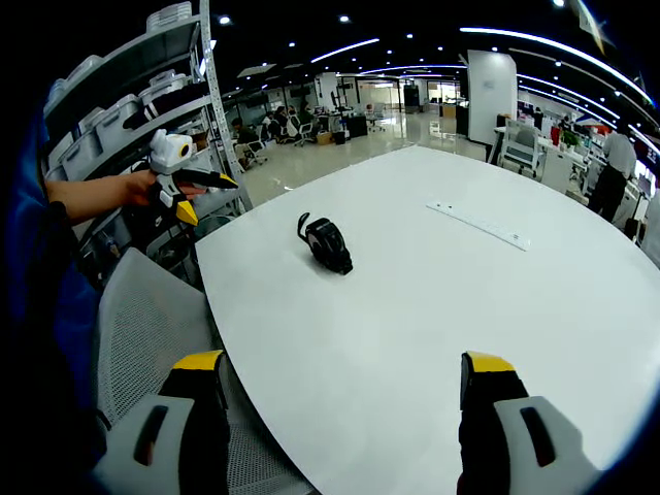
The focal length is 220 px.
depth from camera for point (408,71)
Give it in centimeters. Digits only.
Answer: 466.8
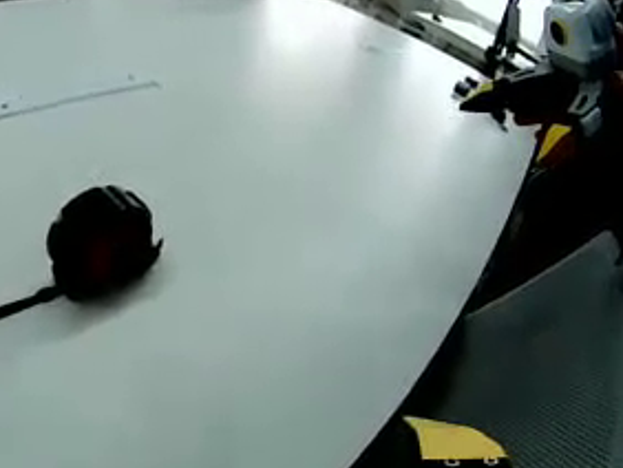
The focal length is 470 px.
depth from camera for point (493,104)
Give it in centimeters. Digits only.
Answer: 48.1
